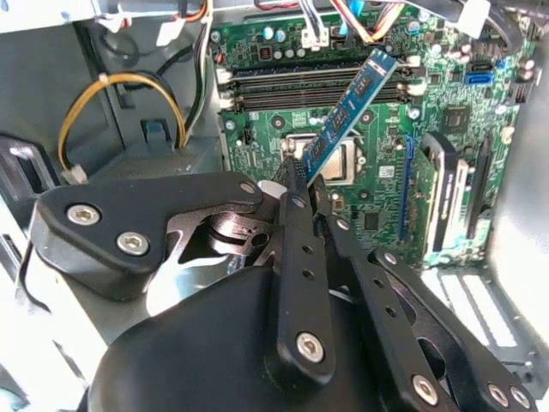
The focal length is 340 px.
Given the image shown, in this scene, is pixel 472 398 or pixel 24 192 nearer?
pixel 472 398

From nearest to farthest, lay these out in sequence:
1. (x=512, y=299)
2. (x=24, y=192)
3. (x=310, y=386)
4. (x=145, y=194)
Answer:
(x=310, y=386) → (x=145, y=194) → (x=24, y=192) → (x=512, y=299)

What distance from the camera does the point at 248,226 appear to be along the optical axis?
0.378 feet

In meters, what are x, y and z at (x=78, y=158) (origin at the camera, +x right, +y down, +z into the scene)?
(-0.156, -0.036, 0.270)

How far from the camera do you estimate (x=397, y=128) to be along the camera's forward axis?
0.289m

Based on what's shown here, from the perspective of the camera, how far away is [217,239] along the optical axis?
0.113 m

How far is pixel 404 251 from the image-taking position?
344mm

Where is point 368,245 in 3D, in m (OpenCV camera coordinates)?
(0.099, 0.044, 0.353)

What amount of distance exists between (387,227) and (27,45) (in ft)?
1.074

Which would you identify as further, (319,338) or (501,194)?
(501,194)

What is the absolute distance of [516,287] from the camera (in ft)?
0.953

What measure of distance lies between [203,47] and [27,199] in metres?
0.164

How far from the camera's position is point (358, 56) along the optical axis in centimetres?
26.3

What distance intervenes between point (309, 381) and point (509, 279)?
0.319 metres

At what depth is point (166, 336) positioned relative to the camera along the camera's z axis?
0.062 meters

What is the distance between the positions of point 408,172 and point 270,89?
0.138 metres

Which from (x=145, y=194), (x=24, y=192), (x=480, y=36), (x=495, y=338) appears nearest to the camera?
(x=145, y=194)

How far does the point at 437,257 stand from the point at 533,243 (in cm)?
9.7

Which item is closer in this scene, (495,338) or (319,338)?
(319,338)

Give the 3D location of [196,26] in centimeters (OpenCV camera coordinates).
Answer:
(-6.3, -14.5, 27.7)

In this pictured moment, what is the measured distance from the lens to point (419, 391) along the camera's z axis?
0.216 feet

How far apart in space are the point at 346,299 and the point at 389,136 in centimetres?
23.0

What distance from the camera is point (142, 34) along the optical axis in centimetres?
28.5
